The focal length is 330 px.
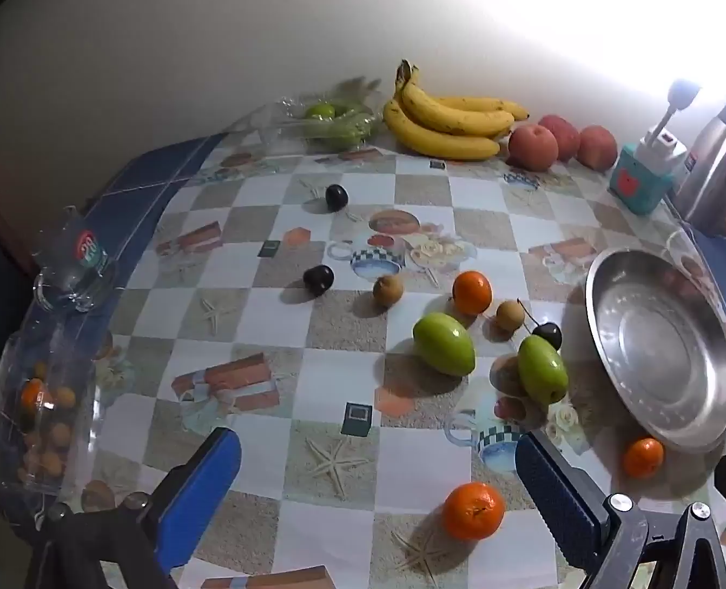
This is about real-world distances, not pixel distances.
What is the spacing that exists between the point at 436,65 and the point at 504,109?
0.13m

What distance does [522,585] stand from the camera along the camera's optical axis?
0.14m

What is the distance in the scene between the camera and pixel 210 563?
16.3 centimetres

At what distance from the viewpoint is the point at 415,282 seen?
0.30m

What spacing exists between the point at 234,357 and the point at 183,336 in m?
0.07

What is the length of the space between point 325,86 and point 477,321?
1.545 ft

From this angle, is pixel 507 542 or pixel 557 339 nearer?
pixel 507 542

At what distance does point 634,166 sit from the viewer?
33.3 centimetres

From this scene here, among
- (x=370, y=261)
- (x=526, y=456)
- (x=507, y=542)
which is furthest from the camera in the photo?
(x=370, y=261)

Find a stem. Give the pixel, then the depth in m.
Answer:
[527,313], 0.270 m

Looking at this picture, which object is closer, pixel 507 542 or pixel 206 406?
pixel 507 542

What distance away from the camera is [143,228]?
399mm

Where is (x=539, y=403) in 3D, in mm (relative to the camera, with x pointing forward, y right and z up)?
(224, 139, -83)

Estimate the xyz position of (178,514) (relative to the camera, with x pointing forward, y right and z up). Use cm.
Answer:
(6.0, -4.7, -5.3)

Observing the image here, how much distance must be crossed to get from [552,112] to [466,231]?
0.35 meters

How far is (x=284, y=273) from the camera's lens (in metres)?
0.32

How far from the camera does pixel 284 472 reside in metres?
0.21

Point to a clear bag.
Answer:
(332, 120)

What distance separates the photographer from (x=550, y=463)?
7.7cm
